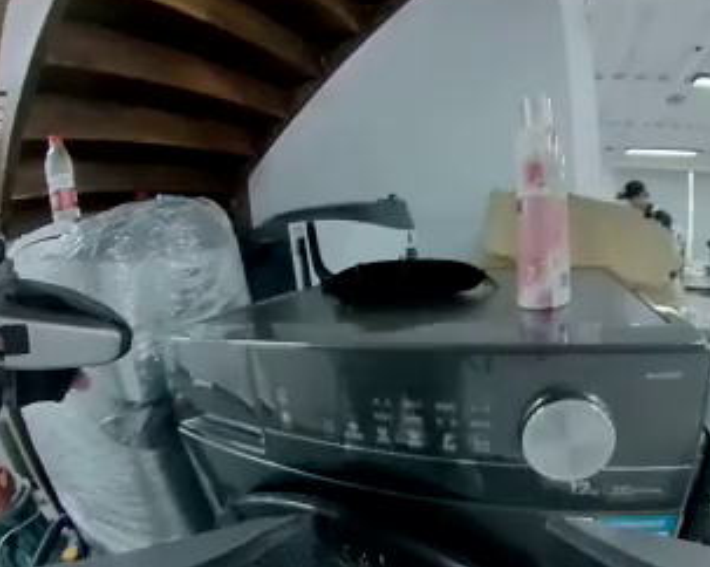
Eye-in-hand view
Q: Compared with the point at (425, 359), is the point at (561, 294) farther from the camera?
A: Yes
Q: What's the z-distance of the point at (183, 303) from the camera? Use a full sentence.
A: The distance between the lens and the point at (183, 303) is 80.0 cm.
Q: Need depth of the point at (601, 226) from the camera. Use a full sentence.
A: The camera is separated from the point at (601, 226) by 89.2 cm.
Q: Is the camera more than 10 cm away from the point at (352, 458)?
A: Yes
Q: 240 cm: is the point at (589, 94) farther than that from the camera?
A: No
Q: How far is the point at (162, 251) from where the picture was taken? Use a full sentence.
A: Along the camera's viewing axis, the point at (162, 251) is 77.2 cm out.
